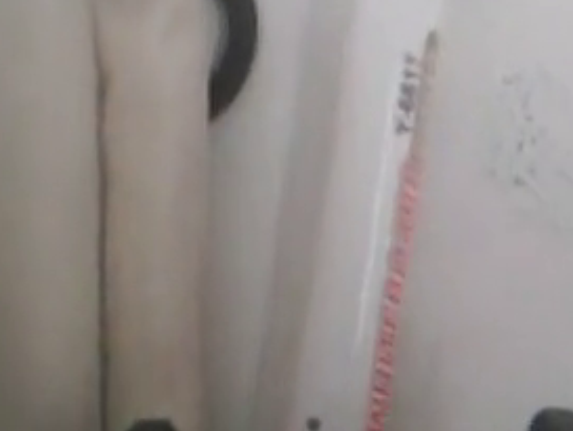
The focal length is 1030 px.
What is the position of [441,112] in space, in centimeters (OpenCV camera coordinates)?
(2.3, -1.5, 15.4)

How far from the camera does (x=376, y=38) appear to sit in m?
0.148

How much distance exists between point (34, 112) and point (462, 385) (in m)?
0.072

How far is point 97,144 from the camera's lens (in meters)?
0.150

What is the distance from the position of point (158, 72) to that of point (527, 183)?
0.056 m

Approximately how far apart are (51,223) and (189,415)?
33 millimetres

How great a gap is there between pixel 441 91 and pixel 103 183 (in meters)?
0.051

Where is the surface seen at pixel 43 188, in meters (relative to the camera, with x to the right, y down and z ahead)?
(-0.034, -0.004, 0.146)

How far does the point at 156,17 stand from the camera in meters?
0.150

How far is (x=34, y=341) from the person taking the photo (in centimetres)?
14.3

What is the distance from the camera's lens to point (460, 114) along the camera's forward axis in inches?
6.02

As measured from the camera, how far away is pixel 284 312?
156 mm

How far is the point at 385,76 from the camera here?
0.147 m

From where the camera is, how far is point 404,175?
145 mm

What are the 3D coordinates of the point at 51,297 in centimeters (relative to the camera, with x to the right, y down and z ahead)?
(-3.2, 1.1, 14.4)

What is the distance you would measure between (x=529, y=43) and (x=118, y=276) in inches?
2.70

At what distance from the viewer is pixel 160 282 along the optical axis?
14.7 centimetres
